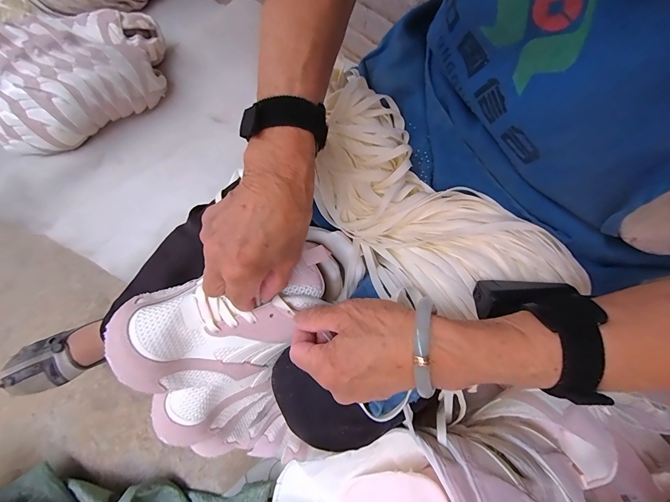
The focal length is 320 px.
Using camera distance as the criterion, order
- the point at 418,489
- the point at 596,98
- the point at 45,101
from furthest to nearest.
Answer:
the point at 45,101
the point at 418,489
the point at 596,98

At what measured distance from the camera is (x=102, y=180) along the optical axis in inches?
29.90

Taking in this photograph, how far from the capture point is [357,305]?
23.1 centimetres

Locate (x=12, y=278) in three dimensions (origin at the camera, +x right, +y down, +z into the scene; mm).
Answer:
(-712, 62, 702)

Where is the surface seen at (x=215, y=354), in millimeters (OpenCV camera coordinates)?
(-111, 96, 295)

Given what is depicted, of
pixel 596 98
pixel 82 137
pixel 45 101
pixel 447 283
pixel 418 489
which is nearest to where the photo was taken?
pixel 596 98

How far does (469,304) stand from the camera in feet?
0.899

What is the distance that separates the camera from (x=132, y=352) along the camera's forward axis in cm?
26.7

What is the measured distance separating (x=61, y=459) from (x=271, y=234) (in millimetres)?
723

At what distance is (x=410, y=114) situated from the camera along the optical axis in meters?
0.330

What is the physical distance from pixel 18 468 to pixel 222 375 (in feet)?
2.019

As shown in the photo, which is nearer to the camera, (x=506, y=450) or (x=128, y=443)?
(x=506, y=450)

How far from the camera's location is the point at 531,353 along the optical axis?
0.187 m

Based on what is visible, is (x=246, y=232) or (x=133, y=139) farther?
(x=133, y=139)

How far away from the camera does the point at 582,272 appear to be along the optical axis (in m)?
0.278

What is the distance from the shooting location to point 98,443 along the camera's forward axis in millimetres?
607

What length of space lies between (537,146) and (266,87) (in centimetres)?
19.6

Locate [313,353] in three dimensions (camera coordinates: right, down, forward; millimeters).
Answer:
(-16, 75, 231)

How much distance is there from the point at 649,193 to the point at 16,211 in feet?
3.411

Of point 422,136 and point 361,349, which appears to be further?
point 422,136

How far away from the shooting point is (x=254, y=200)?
22.4cm

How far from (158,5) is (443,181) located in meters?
1.064

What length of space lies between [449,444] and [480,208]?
0.224 meters
